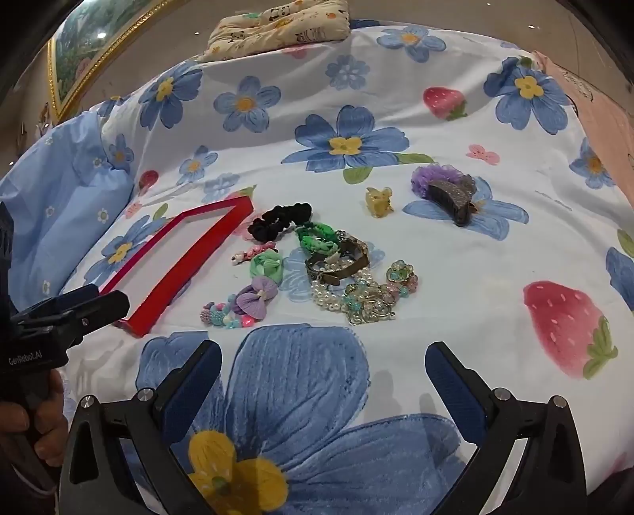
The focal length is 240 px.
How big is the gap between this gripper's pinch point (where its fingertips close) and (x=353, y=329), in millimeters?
39

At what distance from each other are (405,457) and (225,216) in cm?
36.2

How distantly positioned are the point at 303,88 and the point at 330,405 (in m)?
0.651

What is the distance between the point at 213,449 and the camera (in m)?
0.116

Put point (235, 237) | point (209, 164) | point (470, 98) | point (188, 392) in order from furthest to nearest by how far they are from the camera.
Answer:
point (209, 164) → point (470, 98) → point (235, 237) → point (188, 392)

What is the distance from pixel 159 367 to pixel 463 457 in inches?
9.28

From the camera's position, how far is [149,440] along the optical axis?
1.64 inches

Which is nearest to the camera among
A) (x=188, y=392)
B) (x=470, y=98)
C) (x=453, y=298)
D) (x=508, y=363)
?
(x=188, y=392)

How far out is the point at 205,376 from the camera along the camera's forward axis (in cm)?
8.9

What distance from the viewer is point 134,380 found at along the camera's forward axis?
0.155 meters

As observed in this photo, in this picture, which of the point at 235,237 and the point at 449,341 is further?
the point at 235,237

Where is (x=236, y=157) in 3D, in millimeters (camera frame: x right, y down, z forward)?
(-226, -300, 563)

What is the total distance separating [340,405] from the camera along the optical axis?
0.431 ft

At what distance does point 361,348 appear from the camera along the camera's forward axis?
5.94 inches

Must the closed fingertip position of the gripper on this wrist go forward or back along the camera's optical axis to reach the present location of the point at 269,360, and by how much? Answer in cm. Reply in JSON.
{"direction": "forward", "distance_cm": 2.5}

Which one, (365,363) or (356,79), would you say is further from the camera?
(356,79)

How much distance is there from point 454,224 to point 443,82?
0.466 m

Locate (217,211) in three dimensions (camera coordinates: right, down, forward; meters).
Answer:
(-0.205, -0.118, 0.437)

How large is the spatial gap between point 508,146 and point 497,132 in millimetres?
43

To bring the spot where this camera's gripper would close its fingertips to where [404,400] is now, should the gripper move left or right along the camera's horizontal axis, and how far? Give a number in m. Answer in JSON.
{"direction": "right", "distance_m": 0.049}

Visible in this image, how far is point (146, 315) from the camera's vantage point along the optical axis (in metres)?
0.222

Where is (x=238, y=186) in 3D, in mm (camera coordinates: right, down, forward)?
(-186, -189, 496)

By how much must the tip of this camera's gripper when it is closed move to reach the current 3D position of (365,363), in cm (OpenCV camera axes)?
(2.6, 2.2, 1.6)

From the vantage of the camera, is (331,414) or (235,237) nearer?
(331,414)

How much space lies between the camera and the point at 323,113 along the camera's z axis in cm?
51.2

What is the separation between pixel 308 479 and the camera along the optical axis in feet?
0.328

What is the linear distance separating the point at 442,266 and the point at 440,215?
97 mm
